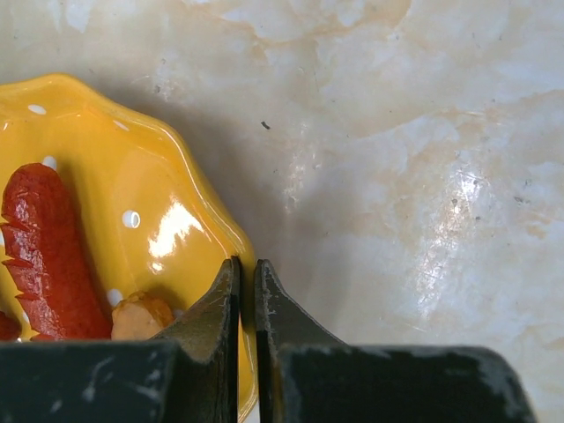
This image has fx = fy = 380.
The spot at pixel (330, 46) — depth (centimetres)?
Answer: ~14.9 centimetres.
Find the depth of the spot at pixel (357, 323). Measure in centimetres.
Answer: ~16.5 centimetres.
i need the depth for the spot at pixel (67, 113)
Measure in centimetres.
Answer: ~16.1 centimetres.
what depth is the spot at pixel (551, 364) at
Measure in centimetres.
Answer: ~15.2 centimetres.
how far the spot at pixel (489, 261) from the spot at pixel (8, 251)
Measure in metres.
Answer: ~0.193 metres.
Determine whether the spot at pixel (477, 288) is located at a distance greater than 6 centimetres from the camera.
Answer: Yes.
